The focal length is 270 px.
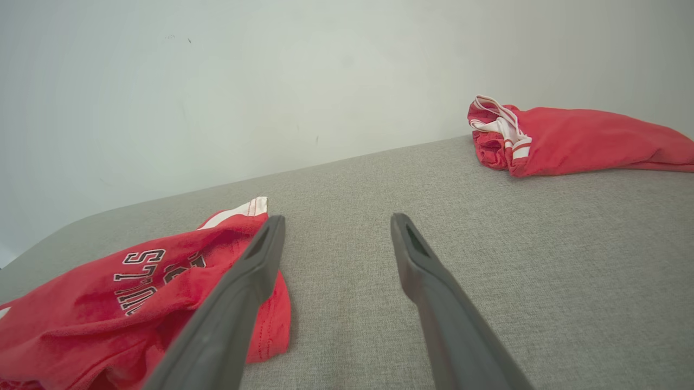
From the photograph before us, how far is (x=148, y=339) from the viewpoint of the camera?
6.71 inches

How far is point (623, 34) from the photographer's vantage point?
0.464 meters

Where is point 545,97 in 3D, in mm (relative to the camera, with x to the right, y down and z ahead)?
(405, -242, 531)

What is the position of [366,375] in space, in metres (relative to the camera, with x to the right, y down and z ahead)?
(0.011, 0.089, 0.148)

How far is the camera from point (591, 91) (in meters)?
0.520

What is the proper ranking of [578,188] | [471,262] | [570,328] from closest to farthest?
1. [570,328]
2. [471,262]
3. [578,188]

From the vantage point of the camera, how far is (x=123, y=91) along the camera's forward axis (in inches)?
21.71

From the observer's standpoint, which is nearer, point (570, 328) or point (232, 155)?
point (570, 328)

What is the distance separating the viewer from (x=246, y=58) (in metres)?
0.516

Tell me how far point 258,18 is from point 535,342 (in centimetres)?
61.2

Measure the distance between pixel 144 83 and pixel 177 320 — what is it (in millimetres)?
587

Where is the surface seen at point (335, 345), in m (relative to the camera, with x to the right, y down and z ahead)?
(-0.007, 0.080, 0.164)

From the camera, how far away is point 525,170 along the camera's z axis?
0.851 ft

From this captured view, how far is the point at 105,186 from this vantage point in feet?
2.179

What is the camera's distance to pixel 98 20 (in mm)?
485

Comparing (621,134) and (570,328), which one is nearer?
(570,328)

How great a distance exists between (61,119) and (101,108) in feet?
0.373

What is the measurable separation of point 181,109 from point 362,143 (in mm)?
399

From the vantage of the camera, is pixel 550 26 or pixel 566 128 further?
pixel 550 26

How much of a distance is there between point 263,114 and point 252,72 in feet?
0.265

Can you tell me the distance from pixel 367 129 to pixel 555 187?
1.311ft

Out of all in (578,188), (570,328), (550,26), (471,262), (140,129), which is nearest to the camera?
(570,328)

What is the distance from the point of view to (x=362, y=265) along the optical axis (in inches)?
8.63
